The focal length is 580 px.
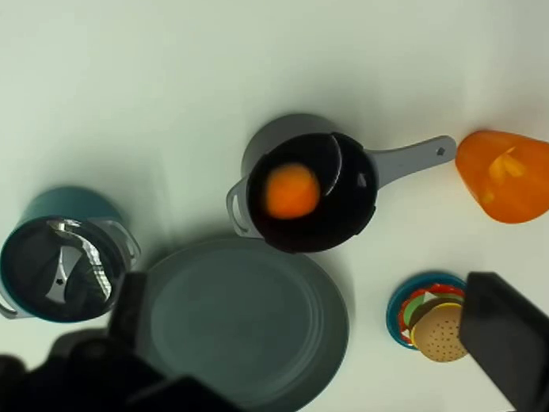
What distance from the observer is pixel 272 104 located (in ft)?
1.83

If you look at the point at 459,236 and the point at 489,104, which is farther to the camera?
the point at 459,236

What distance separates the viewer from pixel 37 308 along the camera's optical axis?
0.50 m

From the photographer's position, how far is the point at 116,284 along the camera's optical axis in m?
0.51

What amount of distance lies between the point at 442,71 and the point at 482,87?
0.04m

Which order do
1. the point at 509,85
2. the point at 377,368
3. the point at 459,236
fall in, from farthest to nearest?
the point at 377,368
the point at 459,236
the point at 509,85

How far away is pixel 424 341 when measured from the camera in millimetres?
622

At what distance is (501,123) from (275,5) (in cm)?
25.0

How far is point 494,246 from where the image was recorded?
2.161 feet

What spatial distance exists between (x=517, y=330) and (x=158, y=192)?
0.47m

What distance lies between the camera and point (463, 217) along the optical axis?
0.64m

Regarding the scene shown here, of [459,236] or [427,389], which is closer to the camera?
[459,236]

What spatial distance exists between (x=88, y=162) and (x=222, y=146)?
5.24 inches

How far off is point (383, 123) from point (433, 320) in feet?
0.67

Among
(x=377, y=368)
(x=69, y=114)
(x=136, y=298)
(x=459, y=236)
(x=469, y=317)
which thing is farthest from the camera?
(x=377, y=368)

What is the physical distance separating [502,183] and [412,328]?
17.5 centimetres

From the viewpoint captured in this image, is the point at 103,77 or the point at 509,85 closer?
the point at 103,77

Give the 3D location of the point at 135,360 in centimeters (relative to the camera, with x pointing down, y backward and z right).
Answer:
(3.0, -11.0, -2.7)

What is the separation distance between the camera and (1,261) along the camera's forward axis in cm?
49.0

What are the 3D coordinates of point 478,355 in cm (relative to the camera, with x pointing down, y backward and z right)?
(3.9, -15.8, 5.2)

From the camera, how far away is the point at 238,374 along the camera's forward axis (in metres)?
0.67

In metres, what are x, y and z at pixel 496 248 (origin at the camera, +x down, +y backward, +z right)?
(0.046, -0.660, 0.232)

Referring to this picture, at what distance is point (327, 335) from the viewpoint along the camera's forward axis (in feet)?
2.07
